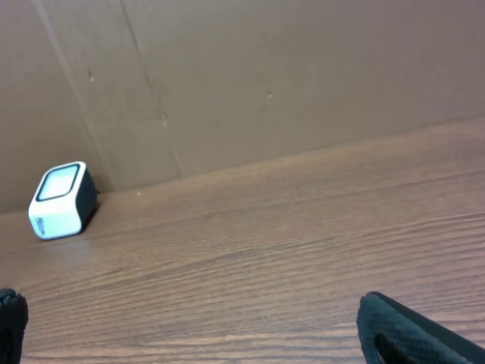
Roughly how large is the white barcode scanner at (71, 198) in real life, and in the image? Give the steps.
Physical span ≈ 11.7 cm
Endpoints: (29, 209), (96, 192)
Span in pixels = √((96 − 29)² + (209 − 192)²) = 69 px
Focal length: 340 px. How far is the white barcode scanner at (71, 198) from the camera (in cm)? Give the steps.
Depth = focal length × physical span / span in pixels = 340 × 11.7 / 69 = 57.7 cm
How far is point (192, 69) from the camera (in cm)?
56.8
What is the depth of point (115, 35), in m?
0.559
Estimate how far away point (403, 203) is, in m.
0.400
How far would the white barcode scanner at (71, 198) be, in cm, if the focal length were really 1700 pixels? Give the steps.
Depth = focal length × physical span / span in pixels = 1700 × 11.7 / 69 = 288.3 cm
